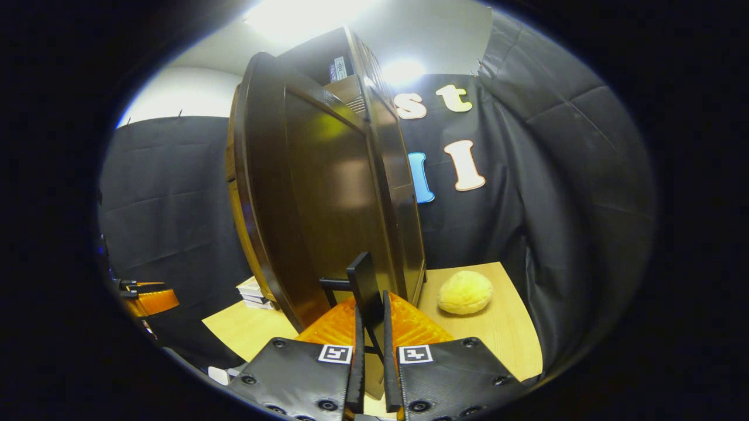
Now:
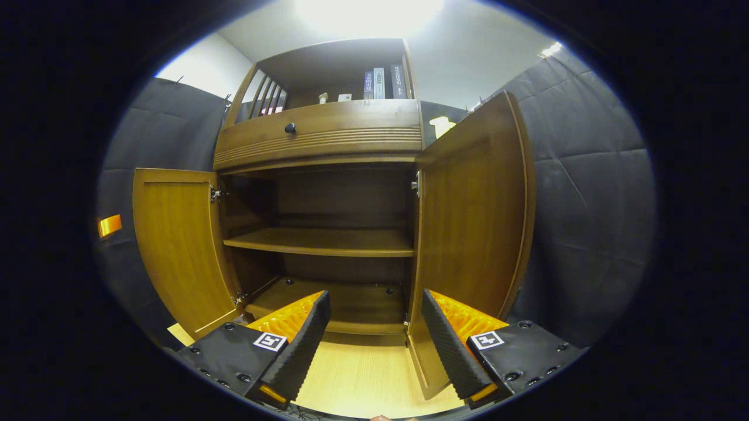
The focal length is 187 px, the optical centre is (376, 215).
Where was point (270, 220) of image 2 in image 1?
hidden
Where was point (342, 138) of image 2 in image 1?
hidden
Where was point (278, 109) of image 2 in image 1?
hidden
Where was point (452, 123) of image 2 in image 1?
[458, 90]
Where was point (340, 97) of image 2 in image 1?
hidden
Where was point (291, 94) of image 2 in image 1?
hidden
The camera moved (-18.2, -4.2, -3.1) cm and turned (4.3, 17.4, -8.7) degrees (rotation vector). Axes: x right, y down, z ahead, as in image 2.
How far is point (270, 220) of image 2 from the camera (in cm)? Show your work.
Same point in image 1: hidden, so can't triangulate
Depth ≈ 67.8 cm
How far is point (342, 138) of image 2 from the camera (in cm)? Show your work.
Same point in image 1: hidden, so can't triangulate
Depth ≈ 34.8 cm
